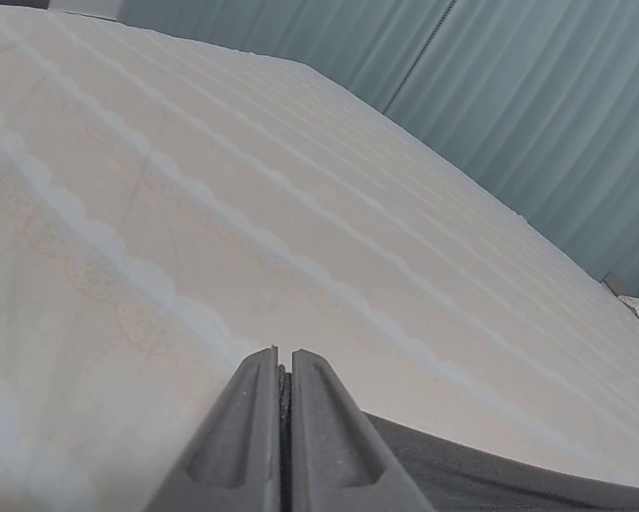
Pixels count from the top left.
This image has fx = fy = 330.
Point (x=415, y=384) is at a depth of 17.7 cm.
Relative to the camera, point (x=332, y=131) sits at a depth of 47.5 cm.
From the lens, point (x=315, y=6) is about 114.2 cm away.
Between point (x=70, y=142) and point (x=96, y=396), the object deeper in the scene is point (x=70, y=142).
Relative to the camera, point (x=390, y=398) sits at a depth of 16.1 cm.
